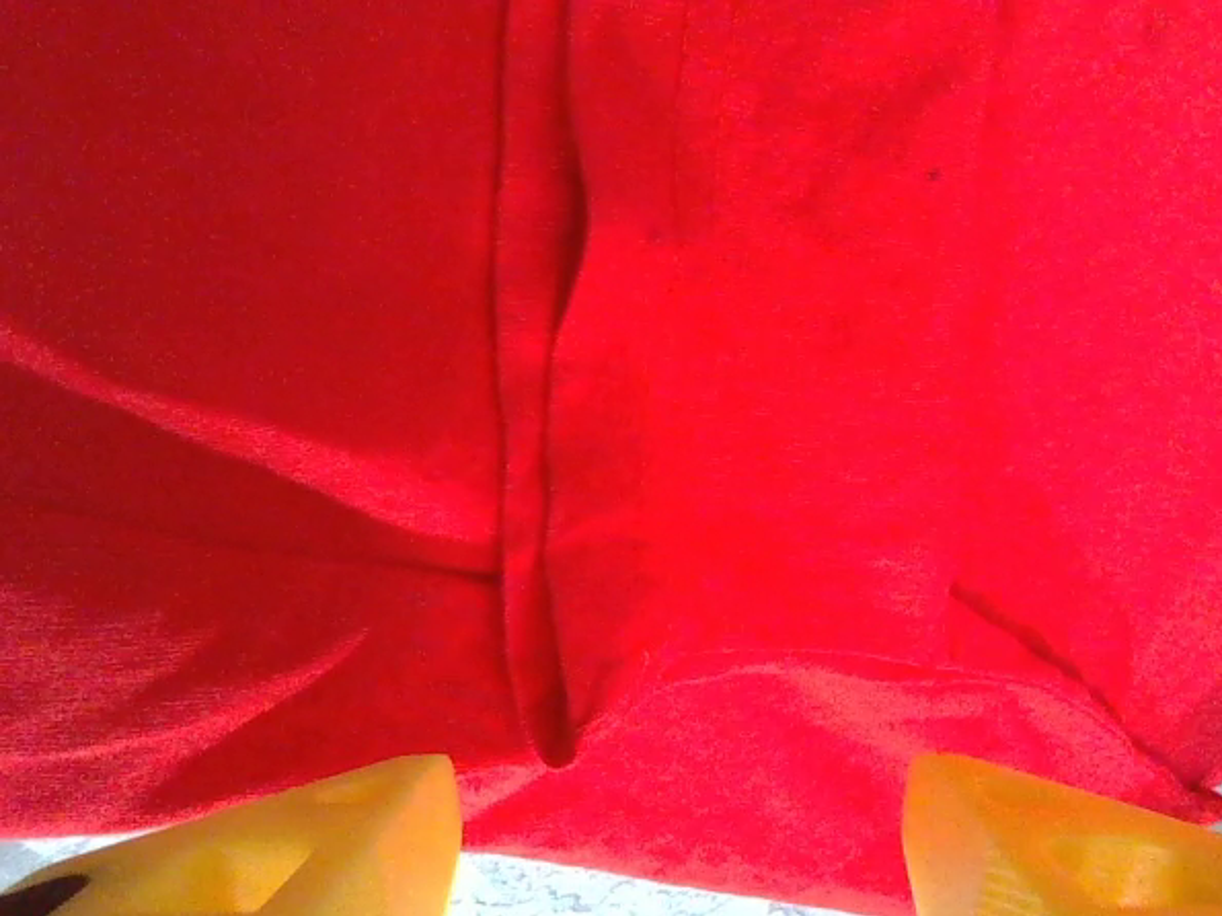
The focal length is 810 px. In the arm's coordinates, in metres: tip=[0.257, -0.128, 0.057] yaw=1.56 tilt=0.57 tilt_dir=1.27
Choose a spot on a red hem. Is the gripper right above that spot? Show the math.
Red hem: at (719, 802)
Where the gripper would land: (503, 549)
Gap right in the image ≈ 0.039 m
Gap up in the image ≈ -0.085 m
Image right, in the arm's axes = (cos(yaw), sin(yaw)) = (cos(1.56), sin(1.56)) = (0.011, 1.000)
Image up, in the arm's axes = (-sin(yaw), cos(yaw)) = (-1.000, 0.011)
Move = gap right × image right + gap up × image up = 0.039 × (0.011, 1.000) + (-0.085) × (-1.000, 0.011) = (0.085, 0.038) m
Goal = tip + move = (0.257, -0.128) + (0.085, 0.038) = (0.342, -0.090) m
Length of the move = √(0.085² + 0.038²) = 0.093 m
Lined up (within 0.02 m)? 0.093 ≥ 0.02, so no
